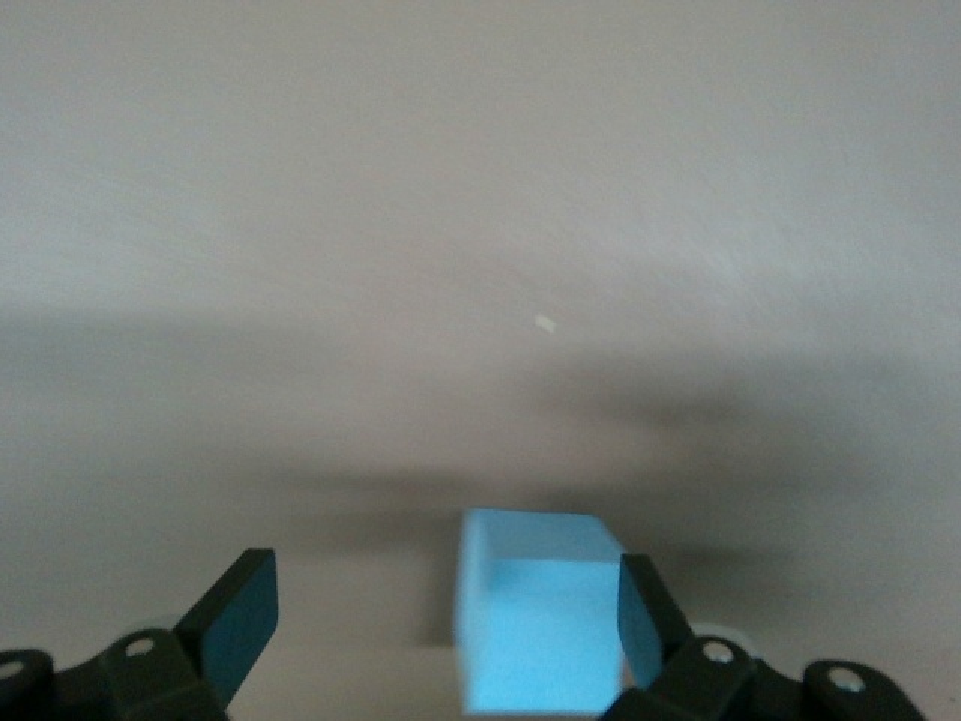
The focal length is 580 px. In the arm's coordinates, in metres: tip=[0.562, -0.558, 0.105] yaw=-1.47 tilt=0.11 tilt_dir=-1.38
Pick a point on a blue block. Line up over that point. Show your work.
Blue block: at (538, 609)
Going straight down, the gripper lands at: (438, 489)
Gap right in the image ≈ 0.034 m
Gap up in the image ≈ -0.030 m
Image right, in the arm's axes = (cos(yaw), sin(yaw)) = (cos(-1.47), sin(-1.47)) = (0.101, -0.995)
Image up, in the arm's axes = (-sin(yaw), cos(yaw)) = (0.995, 0.101)
Move = gap right · image right + gap up · image up = 0.034 · (0.101, -0.995) + (-0.030) · (0.995, 0.101) = (-0.026, -0.037) m
Target = tip + move = (0.562, -0.558) + (-0.026, -0.037) = (0.536, -0.595) m
Distance to move = √((-0.026)² + (-0.037)²) = 0.045 m
Lined up already (within 0.02 m)? 0.045 ≥ 0.02, so no
